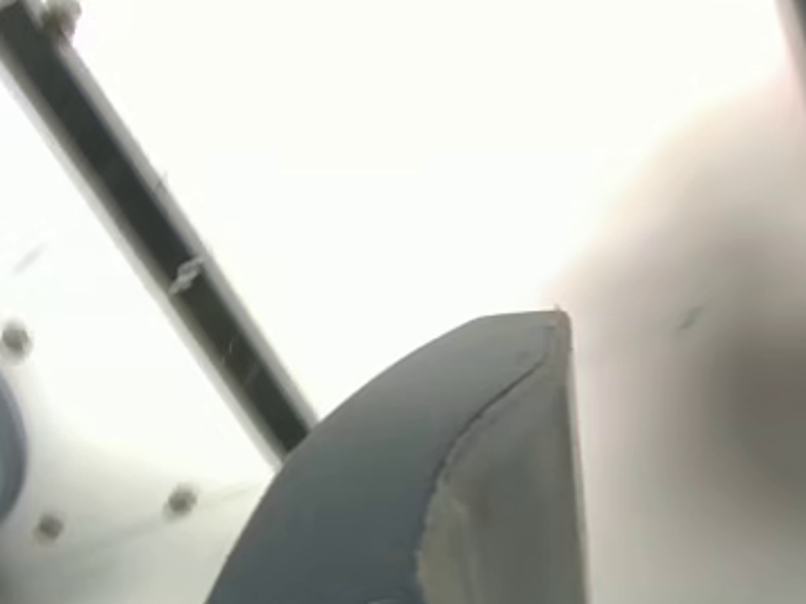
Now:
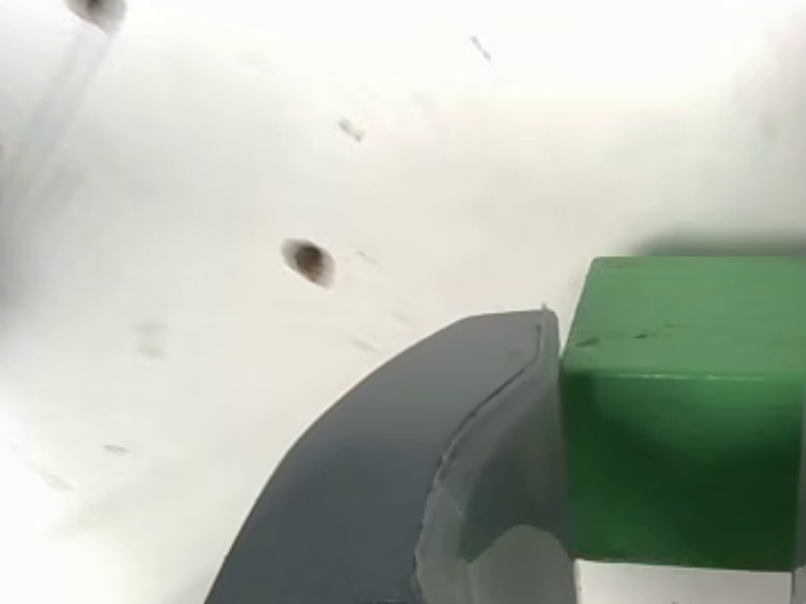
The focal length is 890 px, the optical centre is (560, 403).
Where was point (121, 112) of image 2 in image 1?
[166, 555]
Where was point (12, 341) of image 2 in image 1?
out of view
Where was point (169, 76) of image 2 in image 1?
[209, 552]
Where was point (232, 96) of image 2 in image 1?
hidden
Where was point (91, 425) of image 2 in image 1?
out of view
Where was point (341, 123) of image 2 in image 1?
out of view
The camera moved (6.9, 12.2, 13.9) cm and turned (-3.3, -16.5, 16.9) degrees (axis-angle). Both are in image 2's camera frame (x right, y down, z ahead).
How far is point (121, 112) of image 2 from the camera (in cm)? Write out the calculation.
Match in image 1: (166, 555)
Lens distortion: small
Corrected for the turn = (166, 555) rotated by (3.3, 16.5, -16.9) degrees = (491, 557)
Disparity in y = 557 − 112 = 445 px
Pixels from centre = 557 − 403 = 154 px
Depth = (focal length × move down − pixels from centre × move ahead) ÷ disparity = (890 × 12.2 − 154 × 13.9) ÷ 445 = (10858 − 2140.6) ÷ 445 = 8717.4 ÷ 445 = 19.6 cm
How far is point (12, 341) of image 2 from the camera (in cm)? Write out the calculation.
Match in image 1: out of view, so can't triangulate
Estimated depth ≈ 23.3 cm
